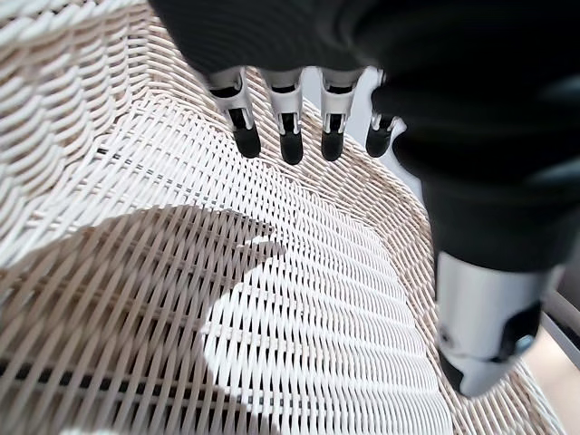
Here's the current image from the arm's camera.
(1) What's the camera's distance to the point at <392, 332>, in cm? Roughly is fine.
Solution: The camera is 22 cm from the point at <392, 332>.
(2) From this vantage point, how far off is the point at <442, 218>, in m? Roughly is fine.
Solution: Around 0.06 m.
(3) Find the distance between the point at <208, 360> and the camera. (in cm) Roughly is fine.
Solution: About 12 cm.
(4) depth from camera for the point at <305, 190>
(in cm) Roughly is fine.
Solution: The depth is 27 cm.
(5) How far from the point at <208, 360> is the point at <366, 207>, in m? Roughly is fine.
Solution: About 0.24 m apart.
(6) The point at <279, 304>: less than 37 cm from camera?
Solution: yes
